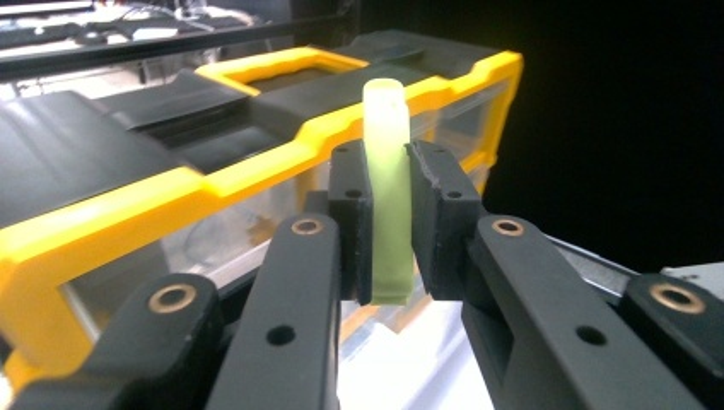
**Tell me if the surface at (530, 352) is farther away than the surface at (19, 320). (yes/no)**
No

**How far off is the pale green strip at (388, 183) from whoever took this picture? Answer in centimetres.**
11.2 centimetres from the camera.

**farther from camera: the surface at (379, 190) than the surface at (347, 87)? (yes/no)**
No

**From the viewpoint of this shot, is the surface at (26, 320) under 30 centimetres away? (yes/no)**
Yes

